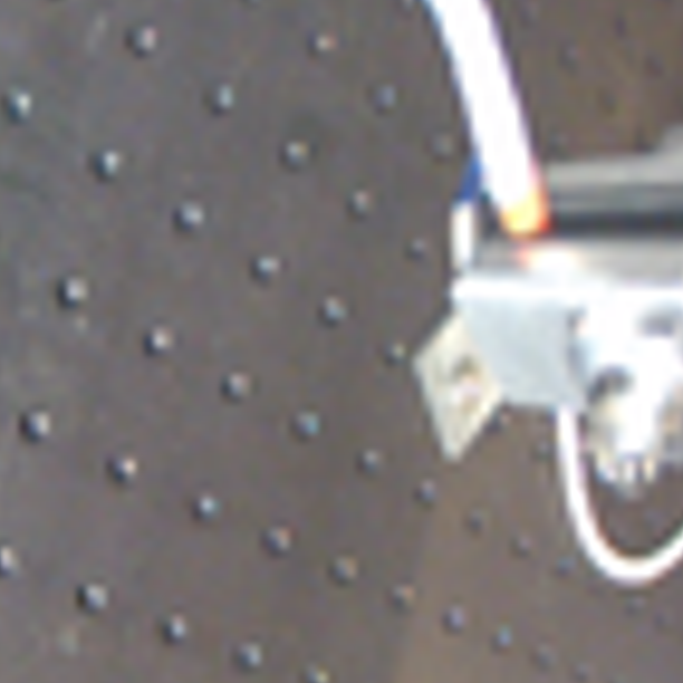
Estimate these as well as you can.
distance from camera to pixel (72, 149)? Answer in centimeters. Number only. 23.0
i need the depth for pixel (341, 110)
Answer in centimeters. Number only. 28.1
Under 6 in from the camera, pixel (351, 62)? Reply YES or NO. NO
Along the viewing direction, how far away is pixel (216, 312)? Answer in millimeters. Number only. 257
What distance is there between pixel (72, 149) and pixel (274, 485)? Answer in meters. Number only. 0.088
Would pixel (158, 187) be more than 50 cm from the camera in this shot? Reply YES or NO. NO
